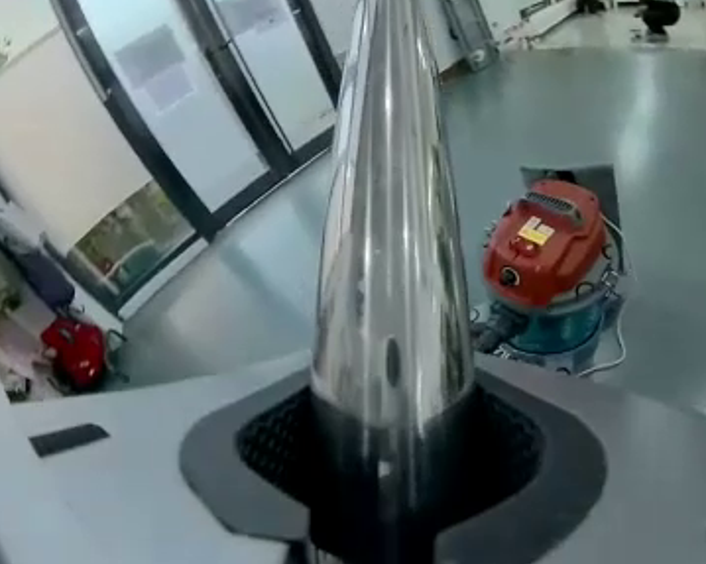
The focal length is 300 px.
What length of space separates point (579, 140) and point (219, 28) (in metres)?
2.516

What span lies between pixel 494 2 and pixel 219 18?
134.66 inches

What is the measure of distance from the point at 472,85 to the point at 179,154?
2.644m

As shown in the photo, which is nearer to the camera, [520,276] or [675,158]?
[520,276]

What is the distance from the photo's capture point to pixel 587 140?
1.166 m

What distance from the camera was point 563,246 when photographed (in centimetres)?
47.9

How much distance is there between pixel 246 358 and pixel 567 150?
185.7 cm

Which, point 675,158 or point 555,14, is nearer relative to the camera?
point 675,158

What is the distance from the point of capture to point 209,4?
147.7 cm

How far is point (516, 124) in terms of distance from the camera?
1.547m

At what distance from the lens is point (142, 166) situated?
5.914 feet

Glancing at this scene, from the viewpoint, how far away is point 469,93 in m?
2.173

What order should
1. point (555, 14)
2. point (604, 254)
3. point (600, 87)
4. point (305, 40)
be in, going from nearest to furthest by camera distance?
point (604, 254) → point (600, 87) → point (305, 40) → point (555, 14)

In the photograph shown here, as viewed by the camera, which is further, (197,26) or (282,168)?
(282,168)

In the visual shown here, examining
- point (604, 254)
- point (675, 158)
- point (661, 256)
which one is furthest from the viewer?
point (675, 158)

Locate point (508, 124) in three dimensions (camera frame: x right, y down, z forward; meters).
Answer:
(1.001, -0.993, 1.578)

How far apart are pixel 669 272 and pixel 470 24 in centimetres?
322.5

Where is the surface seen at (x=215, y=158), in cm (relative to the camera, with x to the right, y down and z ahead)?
(-107.3, -88.8, 207.2)

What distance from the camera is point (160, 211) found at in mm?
2017

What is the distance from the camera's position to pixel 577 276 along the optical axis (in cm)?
48.5

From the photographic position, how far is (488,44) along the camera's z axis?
95.40 inches

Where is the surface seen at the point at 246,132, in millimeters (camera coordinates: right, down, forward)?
(-866, -1124, 2110)

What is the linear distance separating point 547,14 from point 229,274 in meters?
6.395
